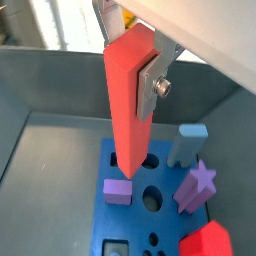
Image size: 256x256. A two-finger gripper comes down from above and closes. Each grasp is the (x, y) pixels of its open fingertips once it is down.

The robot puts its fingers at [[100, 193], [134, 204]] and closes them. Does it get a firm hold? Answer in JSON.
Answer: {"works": true}

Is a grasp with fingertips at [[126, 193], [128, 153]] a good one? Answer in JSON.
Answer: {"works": false, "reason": "finger_hits_object"}

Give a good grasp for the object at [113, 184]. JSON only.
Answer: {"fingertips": [[112, 175], [122, 214]]}

